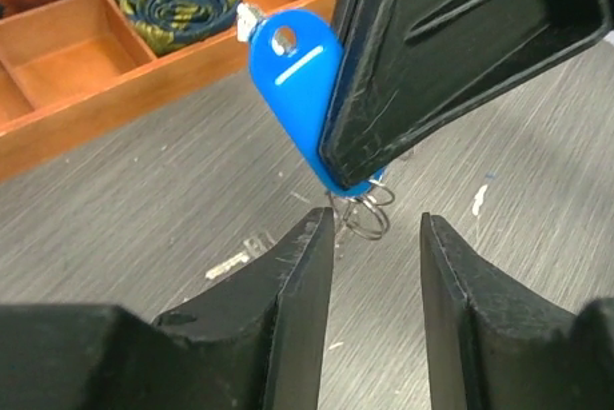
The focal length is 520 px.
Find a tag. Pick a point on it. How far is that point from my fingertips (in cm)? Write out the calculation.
Where the fingertips would meet: at (374, 221), depth: about 14.9 cm
Tag: at (298, 94), depth: about 11.6 cm
Ahead = object depth - fingertip depth = 11.6 - 14.9 = -3.3 cm
Right of the fingertips: about -1.6 cm
Down from the fingertips: about -3.2 cm
Total distance = sqrt(ahead^2 + right^2 + down^2) = sqrt((-3.3)^2 + (-1.6)^2 + (-3.2)^2) = 4.9 cm
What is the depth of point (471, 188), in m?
0.448
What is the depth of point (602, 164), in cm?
49.5
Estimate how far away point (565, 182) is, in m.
0.474
